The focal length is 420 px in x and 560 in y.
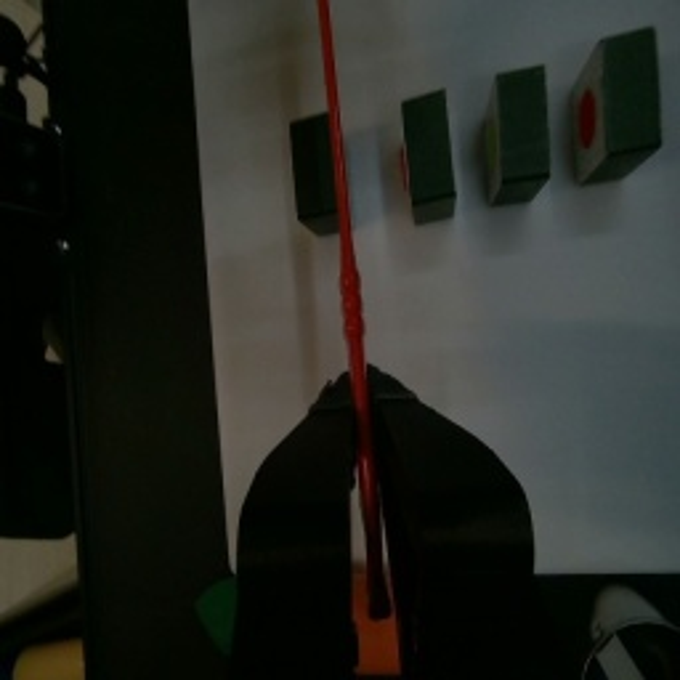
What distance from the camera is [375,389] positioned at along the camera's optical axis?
0.115 metres

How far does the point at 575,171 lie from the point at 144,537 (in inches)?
12.17

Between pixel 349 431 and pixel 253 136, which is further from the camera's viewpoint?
pixel 253 136

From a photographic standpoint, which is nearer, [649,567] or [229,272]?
[649,567]

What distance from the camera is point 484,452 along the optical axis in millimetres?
85

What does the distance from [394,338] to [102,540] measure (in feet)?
0.747

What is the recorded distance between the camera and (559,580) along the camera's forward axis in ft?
0.698

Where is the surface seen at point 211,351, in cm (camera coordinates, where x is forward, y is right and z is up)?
(26.7, -8.5, -0.5)

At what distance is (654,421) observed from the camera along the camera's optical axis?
20.3 cm

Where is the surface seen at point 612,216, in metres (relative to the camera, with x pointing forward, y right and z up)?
(0.210, 0.138, 0.048)

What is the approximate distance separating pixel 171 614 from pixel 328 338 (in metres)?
0.173

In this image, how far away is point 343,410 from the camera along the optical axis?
0.348 ft

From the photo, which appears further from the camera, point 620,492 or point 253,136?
point 253,136

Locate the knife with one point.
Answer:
[341,240]

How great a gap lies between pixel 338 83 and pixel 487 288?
0.127 m

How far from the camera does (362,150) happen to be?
0.799 ft

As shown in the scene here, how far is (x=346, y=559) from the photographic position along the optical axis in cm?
7.0

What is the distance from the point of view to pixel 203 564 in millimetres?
265
